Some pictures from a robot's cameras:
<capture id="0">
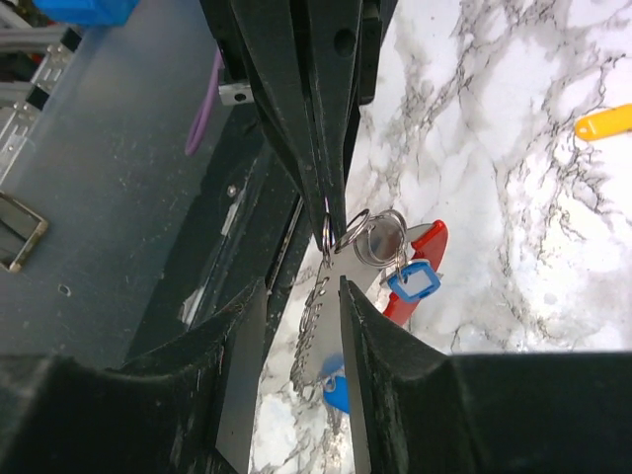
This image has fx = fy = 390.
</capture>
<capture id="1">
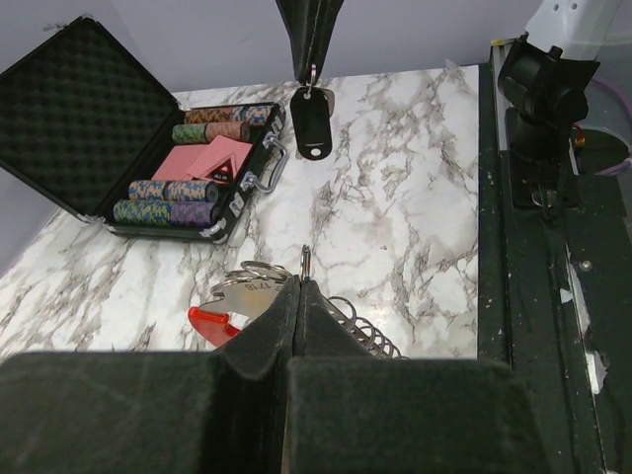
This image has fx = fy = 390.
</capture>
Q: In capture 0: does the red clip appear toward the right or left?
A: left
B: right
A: B
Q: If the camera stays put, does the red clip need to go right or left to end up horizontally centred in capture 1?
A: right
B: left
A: A
